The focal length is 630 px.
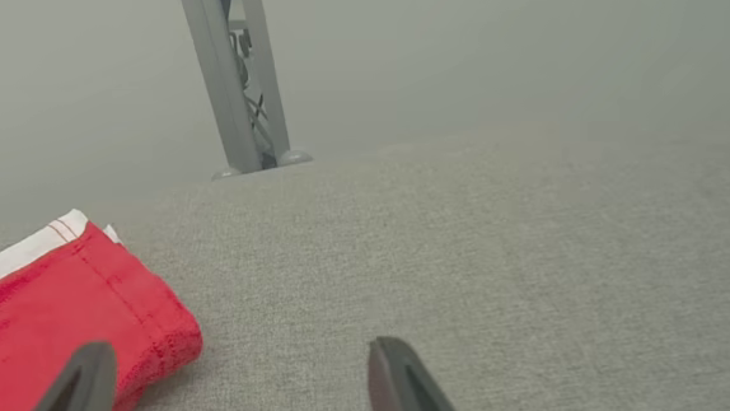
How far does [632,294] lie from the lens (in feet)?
0.77

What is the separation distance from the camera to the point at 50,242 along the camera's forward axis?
0.956 ft

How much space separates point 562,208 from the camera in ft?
0.97

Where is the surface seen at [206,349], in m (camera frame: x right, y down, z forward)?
(-0.060, 0.054, 0.229)

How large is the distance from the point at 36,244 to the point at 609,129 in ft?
0.99

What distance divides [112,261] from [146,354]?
0.272ft

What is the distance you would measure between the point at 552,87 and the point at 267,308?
1.702 feet

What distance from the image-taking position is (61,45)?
595 millimetres

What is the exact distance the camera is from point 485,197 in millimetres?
312

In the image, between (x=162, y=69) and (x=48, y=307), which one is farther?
(x=162, y=69)

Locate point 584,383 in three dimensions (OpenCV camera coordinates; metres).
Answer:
(0.065, 0.054, 0.200)

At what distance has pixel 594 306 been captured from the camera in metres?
0.23

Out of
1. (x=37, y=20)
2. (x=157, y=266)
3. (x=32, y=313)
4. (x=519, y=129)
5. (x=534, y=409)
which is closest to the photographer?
(x=534, y=409)

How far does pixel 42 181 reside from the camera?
65.4 centimetres

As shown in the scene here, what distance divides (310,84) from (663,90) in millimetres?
346

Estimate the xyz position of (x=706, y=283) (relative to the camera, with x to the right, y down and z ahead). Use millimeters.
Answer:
(114, 28, 237)

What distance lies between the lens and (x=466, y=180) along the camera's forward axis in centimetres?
33.2

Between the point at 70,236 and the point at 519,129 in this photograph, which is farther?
the point at 519,129

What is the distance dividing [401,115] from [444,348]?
492 mm

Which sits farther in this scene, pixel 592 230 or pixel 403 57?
pixel 403 57

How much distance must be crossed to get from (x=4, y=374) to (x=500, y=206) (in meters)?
0.22

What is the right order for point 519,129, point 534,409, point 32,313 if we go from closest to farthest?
point 534,409 → point 32,313 → point 519,129

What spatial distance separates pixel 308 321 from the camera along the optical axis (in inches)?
9.43
